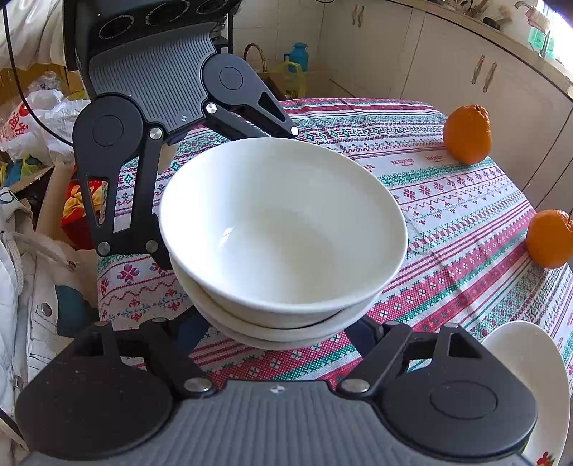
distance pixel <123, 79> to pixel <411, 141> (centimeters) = 36.4
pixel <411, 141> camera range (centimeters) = 33.2
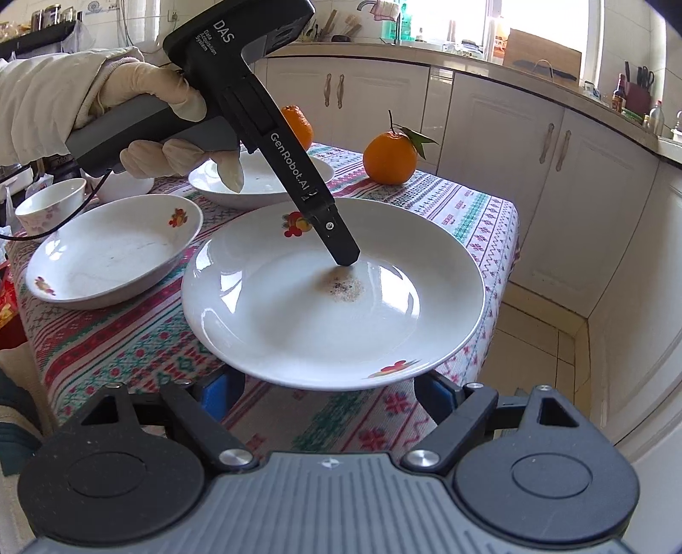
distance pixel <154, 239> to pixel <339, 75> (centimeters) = 110.8
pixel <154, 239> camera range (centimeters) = 27.9
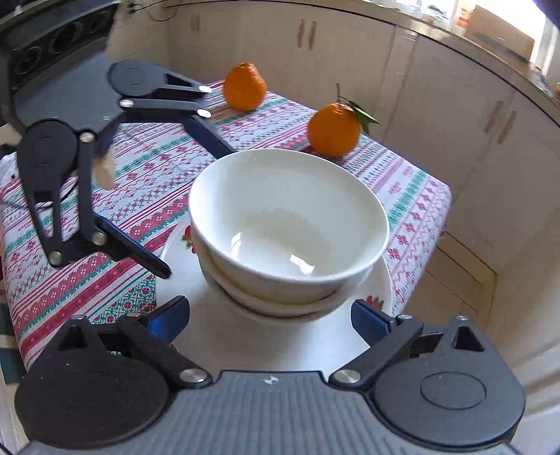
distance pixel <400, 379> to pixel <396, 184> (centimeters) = 35.7
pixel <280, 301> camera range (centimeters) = 11.0
